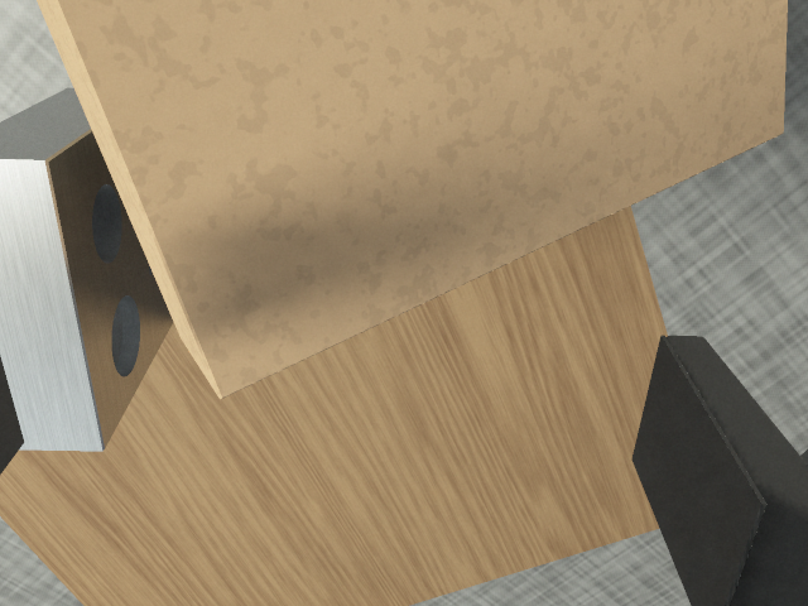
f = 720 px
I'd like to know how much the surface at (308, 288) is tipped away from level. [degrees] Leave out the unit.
28
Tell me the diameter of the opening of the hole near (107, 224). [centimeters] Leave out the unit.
2.1
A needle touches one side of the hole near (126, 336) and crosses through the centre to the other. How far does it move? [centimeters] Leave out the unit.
2.4
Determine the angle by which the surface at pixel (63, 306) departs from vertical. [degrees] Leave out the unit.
90
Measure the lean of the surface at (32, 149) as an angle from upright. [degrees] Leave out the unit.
0
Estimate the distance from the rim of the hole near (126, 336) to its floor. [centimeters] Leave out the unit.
0.5
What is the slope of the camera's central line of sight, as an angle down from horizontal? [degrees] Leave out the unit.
62
